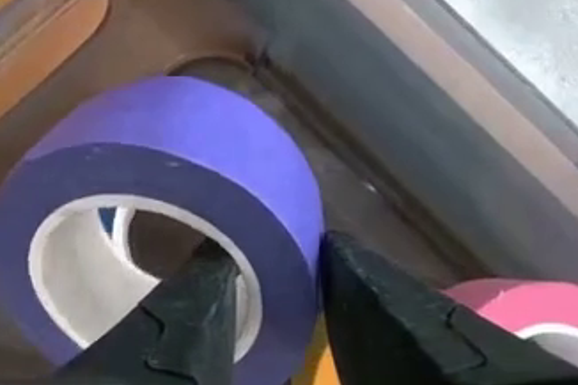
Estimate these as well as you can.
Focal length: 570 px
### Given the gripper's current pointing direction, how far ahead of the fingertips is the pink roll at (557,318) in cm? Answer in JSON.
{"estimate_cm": 0.9}

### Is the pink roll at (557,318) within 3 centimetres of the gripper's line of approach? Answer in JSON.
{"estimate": false}

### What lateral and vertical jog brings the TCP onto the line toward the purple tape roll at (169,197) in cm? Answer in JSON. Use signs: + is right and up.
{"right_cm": -2.1, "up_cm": 1.6}

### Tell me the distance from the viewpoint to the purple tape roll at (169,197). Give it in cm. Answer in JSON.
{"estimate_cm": 9.3}

